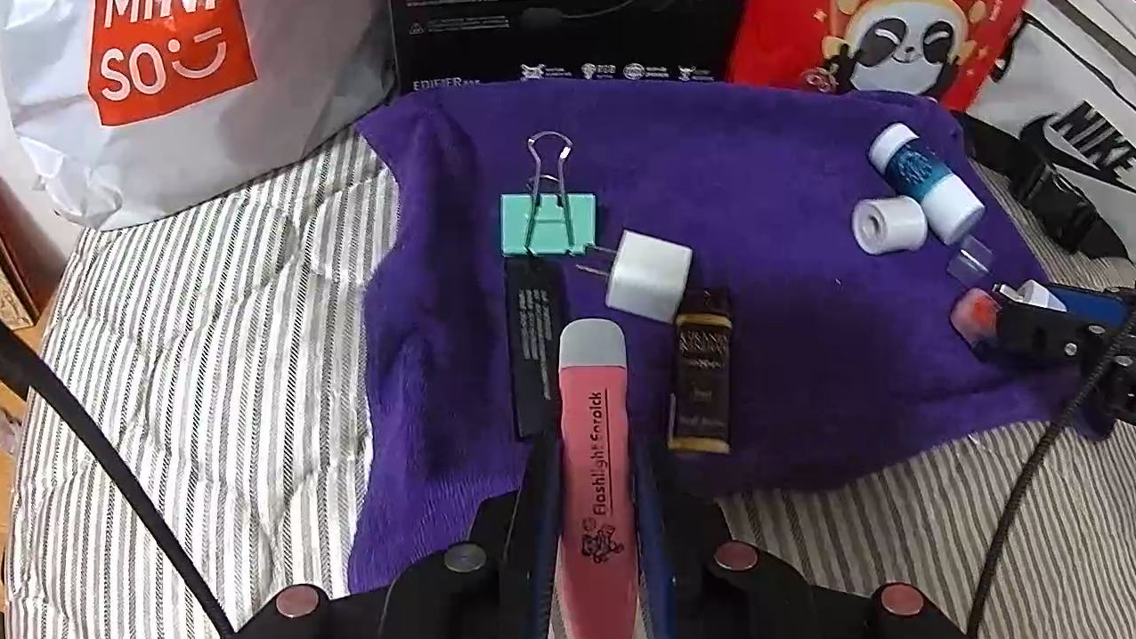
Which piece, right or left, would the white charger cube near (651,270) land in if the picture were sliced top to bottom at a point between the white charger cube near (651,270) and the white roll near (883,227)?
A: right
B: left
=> B: left
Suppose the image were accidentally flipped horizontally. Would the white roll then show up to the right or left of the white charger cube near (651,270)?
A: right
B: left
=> B: left
